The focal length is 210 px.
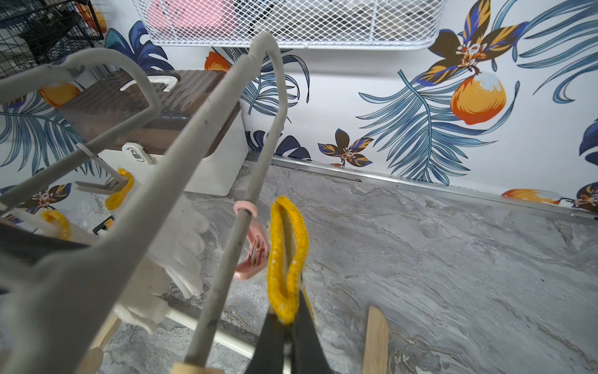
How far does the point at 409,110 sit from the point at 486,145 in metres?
0.159

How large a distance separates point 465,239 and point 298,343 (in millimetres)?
480

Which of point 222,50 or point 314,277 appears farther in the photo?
point 222,50

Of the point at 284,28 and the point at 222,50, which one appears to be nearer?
the point at 284,28

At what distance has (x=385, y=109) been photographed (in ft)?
1.404

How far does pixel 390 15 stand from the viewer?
0.747ft

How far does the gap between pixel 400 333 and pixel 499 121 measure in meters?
0.376

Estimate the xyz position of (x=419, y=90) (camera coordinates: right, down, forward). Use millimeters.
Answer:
(236, -156, 380)

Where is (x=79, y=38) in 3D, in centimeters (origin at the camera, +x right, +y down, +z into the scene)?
(-49.1, -31.3, 48.6)

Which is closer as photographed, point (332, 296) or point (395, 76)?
point (332, 296)

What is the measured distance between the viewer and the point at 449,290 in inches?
13.83

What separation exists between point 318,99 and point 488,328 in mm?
473

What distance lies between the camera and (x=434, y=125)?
409 mm

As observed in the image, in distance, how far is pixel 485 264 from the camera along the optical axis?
0.372 metres

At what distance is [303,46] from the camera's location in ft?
0.926

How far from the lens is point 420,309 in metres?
0.338

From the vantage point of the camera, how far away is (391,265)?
38.3cm
